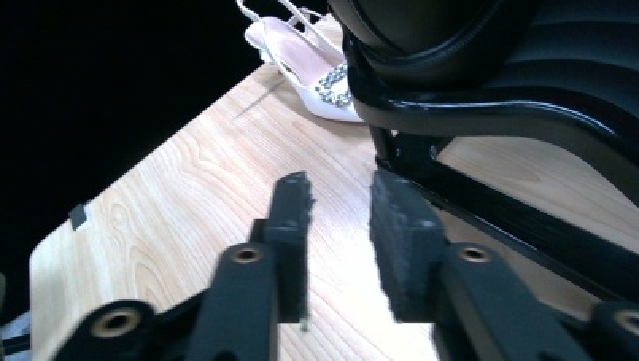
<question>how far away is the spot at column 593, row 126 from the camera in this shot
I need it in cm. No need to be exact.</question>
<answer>14 centimeters</answer>
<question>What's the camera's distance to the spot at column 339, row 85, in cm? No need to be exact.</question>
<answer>34 centimeters</answer>
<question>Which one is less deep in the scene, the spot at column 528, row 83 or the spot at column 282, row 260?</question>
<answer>the spot at column 282, row 260</answer>
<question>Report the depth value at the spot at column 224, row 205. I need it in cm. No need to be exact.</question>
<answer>35 centimeters</answer>
